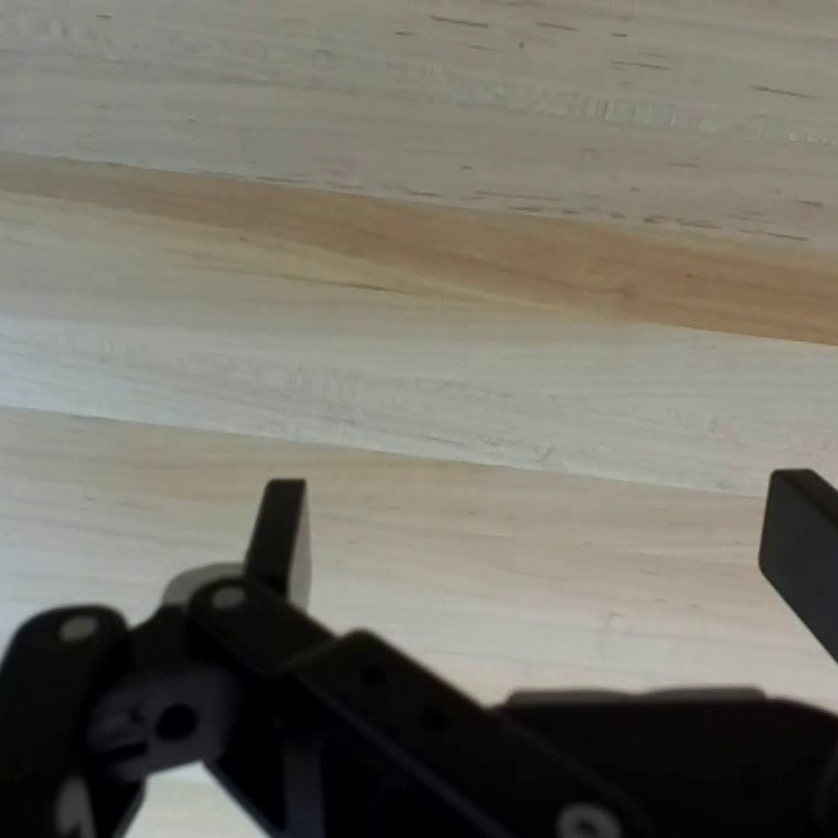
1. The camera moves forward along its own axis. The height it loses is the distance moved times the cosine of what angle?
26 degrees
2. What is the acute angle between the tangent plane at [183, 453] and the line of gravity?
90 degrees
